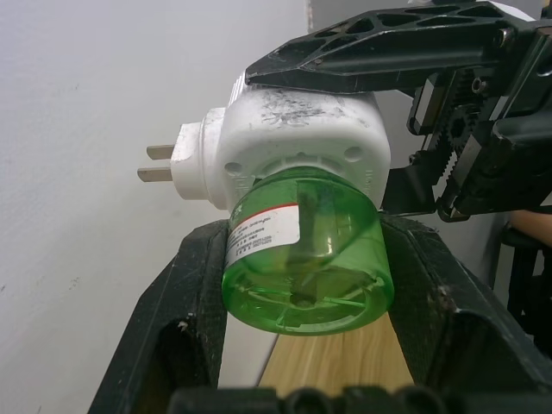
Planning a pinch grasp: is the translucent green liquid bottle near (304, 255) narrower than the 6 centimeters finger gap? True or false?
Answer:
true
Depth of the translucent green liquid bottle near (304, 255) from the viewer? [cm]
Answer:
7.1 centimeters
